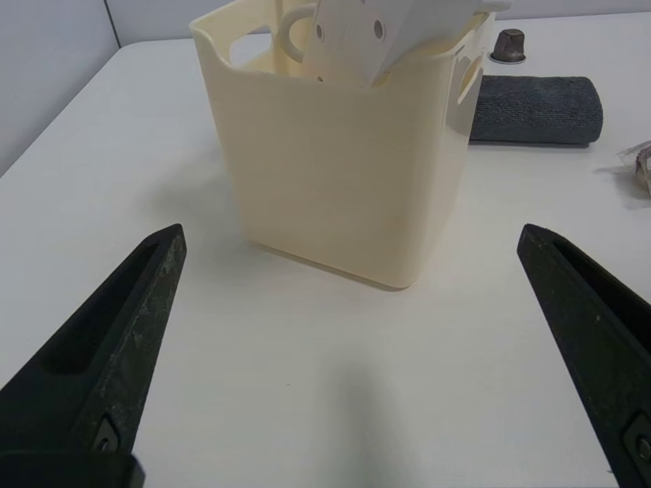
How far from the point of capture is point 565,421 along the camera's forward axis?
19.0 cm

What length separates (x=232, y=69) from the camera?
19.5 centimetres

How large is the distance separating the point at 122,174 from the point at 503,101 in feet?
0.964

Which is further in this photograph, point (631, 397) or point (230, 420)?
point (230, 420)

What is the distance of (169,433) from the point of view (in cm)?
19.3

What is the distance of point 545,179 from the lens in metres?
0.315

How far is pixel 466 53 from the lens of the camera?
180mm

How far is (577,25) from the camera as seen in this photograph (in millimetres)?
554

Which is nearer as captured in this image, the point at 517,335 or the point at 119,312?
the point at 119,312

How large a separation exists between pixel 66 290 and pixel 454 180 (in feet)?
0.758

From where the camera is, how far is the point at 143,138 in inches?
15.48

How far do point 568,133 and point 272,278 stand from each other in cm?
24.0

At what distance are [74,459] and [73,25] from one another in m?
0.556

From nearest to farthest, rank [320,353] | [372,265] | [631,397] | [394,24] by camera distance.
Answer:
[631,397] < [394,24] < [320,353] < [372,265]

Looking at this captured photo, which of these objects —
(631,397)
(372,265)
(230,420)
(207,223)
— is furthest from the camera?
(207,223)

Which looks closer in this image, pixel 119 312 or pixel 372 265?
pixel 119 312

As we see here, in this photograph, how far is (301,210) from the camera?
0.245 meters

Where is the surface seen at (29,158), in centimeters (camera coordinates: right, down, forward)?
(-24.8, -7.2, 37.3)

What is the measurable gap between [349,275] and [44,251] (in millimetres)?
195

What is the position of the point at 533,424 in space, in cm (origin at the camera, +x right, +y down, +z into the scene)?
(8.6, 7.5, 18.9)

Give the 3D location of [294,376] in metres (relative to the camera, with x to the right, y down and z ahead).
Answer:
(-0.015, 0.062, 0.212)

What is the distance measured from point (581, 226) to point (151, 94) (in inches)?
16.03

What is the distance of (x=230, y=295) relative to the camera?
251 millimetres
